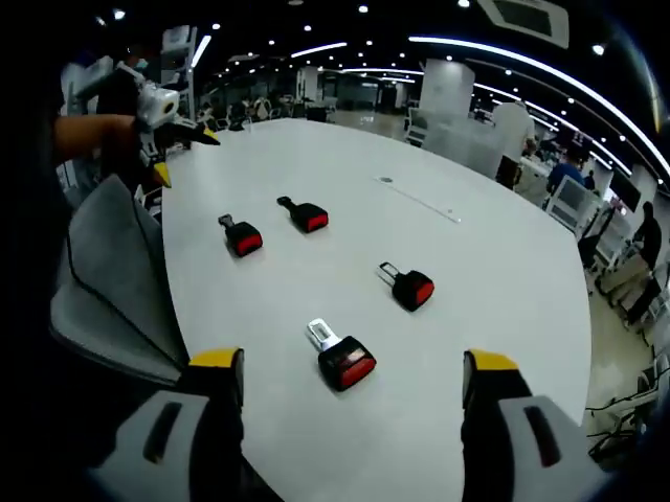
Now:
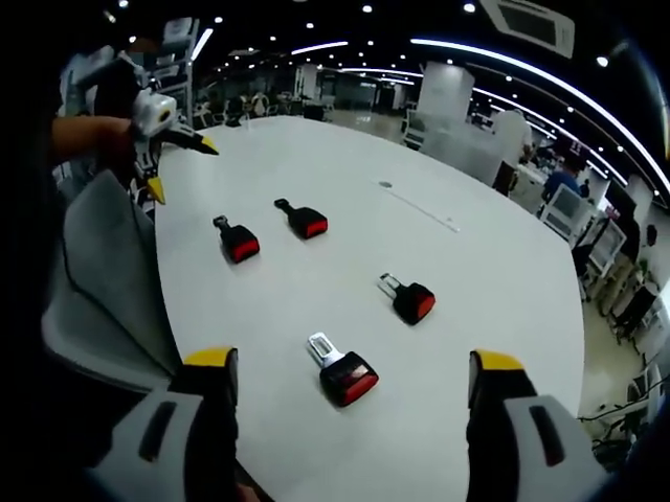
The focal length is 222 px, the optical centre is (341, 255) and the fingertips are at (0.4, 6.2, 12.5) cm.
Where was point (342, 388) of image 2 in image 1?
[339, 372]
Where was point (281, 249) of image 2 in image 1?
[283, 243]
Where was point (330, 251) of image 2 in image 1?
[331, 244]
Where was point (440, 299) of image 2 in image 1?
[437, 286]
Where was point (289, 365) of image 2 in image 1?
[290, 352]
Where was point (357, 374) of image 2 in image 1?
[354, 357]
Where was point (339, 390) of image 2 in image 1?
[337, 374]
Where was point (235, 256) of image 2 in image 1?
[239, 251]
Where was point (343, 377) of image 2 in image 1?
[341, 360]
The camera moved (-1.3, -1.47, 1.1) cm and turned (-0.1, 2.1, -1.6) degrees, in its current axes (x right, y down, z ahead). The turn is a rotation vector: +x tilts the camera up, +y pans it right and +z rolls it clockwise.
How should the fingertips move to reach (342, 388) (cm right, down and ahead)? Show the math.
Match in image 1: (339, 372)
Lens distortion: too large to triangulate
Depth ≈ 18.7 cm
Right of the camera ≈ 0.1 cm
Down from the camera ≈ 12.9 cm
From the fingertips = (right, down, depth) − fingertips = (0.1, 12.9, 18.7) − (0.4, 6.2, 12.5) = (-0.3, 6.7, 6.2) cm
Between the fingers? no
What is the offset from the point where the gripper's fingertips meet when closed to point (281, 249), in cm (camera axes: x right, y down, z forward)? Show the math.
Match in image 1: (283, 243)
Lens distortion: small
Without the rotation = (283, 243) rotated by (0.1, -2.1, 1.6) degrees = (275, 241)
Shift in y = 241 − 249 = -8 px, too small to triangulate
Depth ≈ 36.0 cm
Right of the camera ≈ -10.1 cm
Down from the camera ≈ -1.0 cm
From the fingertips = (right, down, depth) − fingertips = (-10.1, -1.0, 36.0) − (0.4, 6.2, 12.5) = (-10.5, -7.2, 23.5) cm
Between the fingers? no
